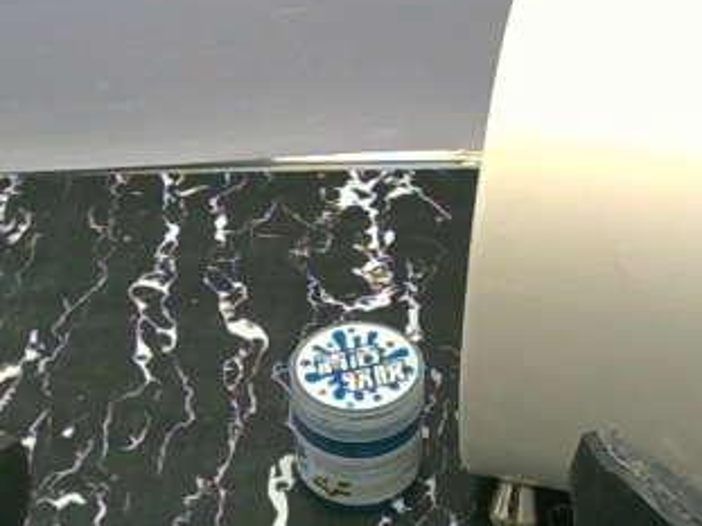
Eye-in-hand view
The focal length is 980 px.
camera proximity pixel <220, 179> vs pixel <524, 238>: pixel <524, 238>
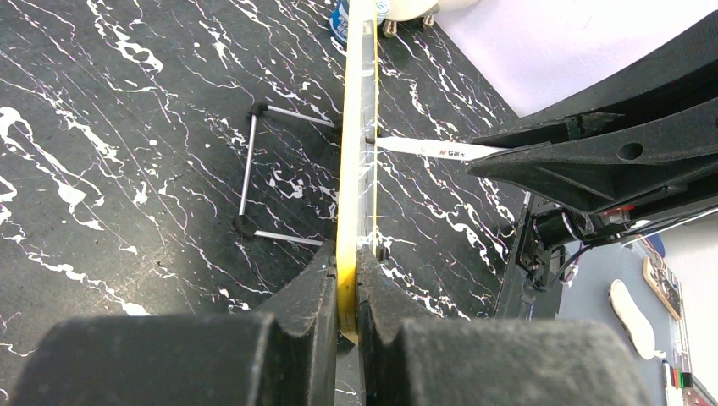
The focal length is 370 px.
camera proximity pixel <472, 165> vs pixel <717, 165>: pixel <717, 165>
